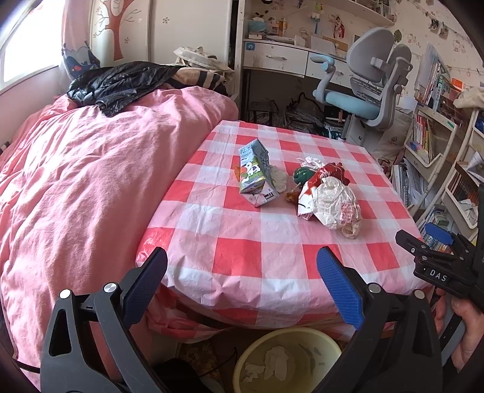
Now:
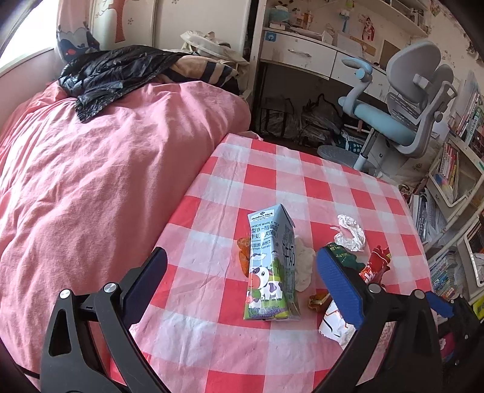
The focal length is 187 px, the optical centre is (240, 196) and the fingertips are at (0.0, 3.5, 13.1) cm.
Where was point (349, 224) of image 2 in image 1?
[314, 161]
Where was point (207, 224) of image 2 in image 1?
[212, 162]
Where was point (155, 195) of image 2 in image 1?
[177, 147]
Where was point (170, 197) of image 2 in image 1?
[186, 150]
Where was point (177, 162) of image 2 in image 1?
[189, 133]
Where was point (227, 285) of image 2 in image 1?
[228, 189]
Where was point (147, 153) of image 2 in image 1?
[168, 126]
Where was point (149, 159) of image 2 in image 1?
[171, 130]
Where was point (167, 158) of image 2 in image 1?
[182, 130]
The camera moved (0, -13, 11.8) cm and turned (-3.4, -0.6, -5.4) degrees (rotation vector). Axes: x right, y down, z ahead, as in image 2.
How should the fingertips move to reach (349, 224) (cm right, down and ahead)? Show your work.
Same point in image 1: (314, 161)
Lens distortion: too large to triangulate
Depth ≈ 26.7 cm
Right of the camera ≈ 17.8 cm
Down from the camera ≈ 4.5 cm
Offset = (right, down, depth) - fingertips = (17.8, 4.5, 26.7) - (0.0, 3.5, 13.1) = (17.8, 1.0, 13.6) cm
Would the fingertips close on that exact spot? no
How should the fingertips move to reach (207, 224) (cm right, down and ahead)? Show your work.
Same point in image 1: (212, 162)
Lens distortion: small
Without the rotation = (212, 162) rotated by (3.4, 0.6, 5.4) degrees = (218, 148)
Shift in y = 148 - 224 = -76 px
Pixels from centre = 148 - 196 = -48 px
Depth = (focal length · move down - pixels from centre · move ahead) / shift = (187 · (-13) - (-48) · 11.8) / (-76) = (-2431 - (-566.4)) / (-76) = -1864.6 / (-76) = 24.5 cm
Right of the camera = (x - centre x) · depth / focal length = (207 - 240) · 24.5 / 187 = -4.3 cm
Down from the camera = (y - centre y) · depth / focal length = (224 - 196) · 24.5 / 187 = 3.7 cm
Offset = (right, down, depth) - fingertips = (-4.3, 3.7, 24.5) - (0.0, 3.5, 13.1) = (-4.3, 0.2, 11.4) cm
Would the fingertips close on that exact spot? no
